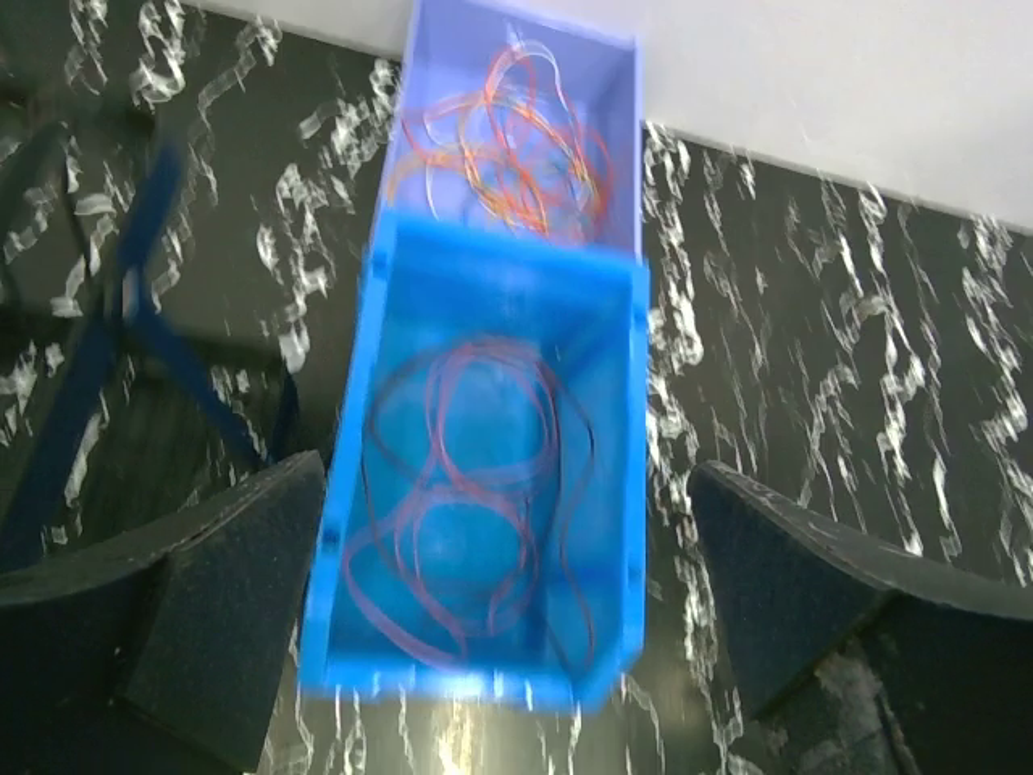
(1) How long is the blue bin near column 443, row 283 please? Roughly is fine. Don't use digits.
Solution: twenty-four centimetres
(2) The blue bin near column 443, row 283: how wide? Roughly is fine. Don't use digits.
Solution: fifteen centimetres
(3) How far away does the blue bin near column 443, row 283 sit from the point where this was shot? Roughly is fine. Don't use digits.
Solution: thirty-seven centimetres
